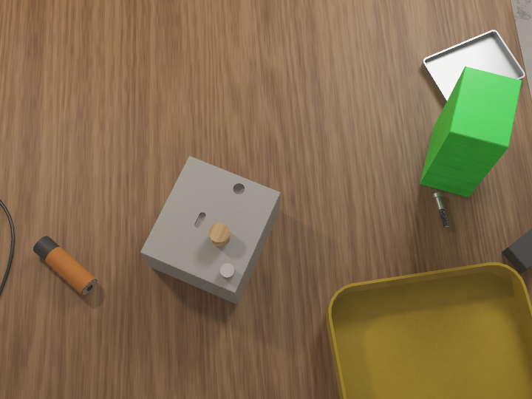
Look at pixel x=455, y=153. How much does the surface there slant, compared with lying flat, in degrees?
90
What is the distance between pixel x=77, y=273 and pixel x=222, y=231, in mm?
157
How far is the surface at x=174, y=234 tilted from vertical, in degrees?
90
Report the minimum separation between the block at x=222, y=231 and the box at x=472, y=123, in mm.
151
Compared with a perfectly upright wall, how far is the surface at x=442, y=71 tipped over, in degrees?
90
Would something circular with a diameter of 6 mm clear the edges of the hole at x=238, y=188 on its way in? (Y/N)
Y.
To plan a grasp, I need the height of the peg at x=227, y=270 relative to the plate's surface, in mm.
9
